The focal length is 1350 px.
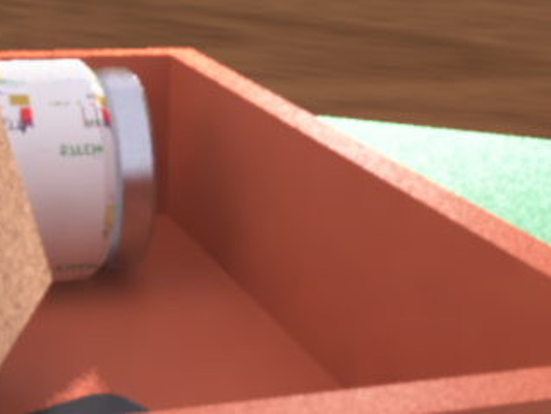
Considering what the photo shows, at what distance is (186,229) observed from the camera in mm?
571

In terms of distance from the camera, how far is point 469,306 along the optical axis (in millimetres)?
338

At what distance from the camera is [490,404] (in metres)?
0.232

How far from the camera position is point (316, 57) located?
0.908 metres

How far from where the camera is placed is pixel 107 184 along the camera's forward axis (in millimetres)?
468

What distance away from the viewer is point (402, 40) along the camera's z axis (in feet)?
2.907

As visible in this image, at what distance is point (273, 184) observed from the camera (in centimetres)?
46.6

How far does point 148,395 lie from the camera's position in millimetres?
407

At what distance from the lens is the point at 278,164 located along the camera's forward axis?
1.510ft
